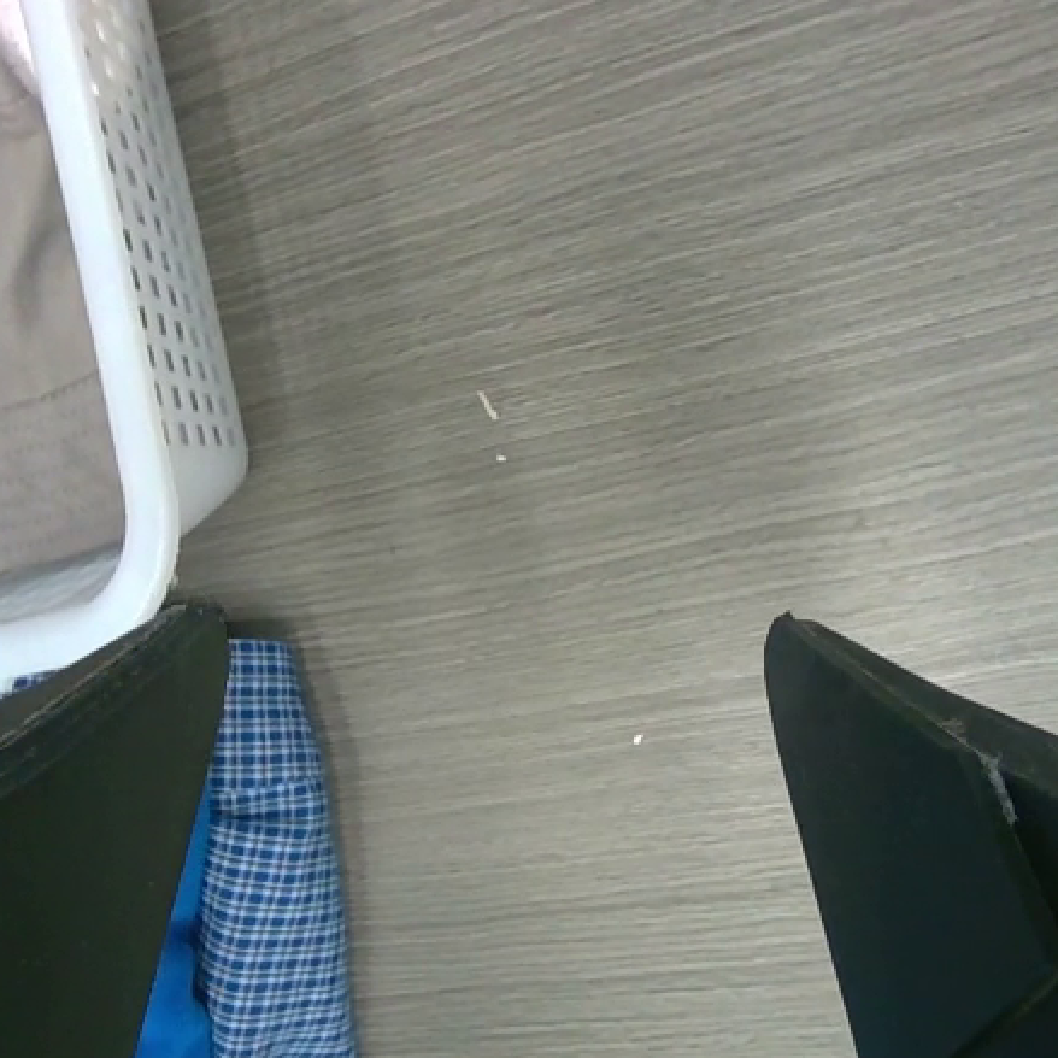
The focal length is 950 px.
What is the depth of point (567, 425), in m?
0.305
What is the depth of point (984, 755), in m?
0.089
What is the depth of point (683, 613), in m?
0.302
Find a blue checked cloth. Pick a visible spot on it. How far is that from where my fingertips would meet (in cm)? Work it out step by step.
Where the fingertips would meet: pixel (494, 637), depth: about 14.9 cm
Blue checked cloth: pixel (275, 996), depth: about 30.7 cm
Ahead = object depth - fingertip depth = 30.7 - 14.9 = 15.8 cm
Right of the fingertips: about -7.5 cm
Down from the fingertips: about 13.7 cm
Total distance = sqrt(ahead^2 + right^2 + down^2) = sqrt(15.8^2 + (-7.5)^2 + 13.7^2) = 22.2 cm
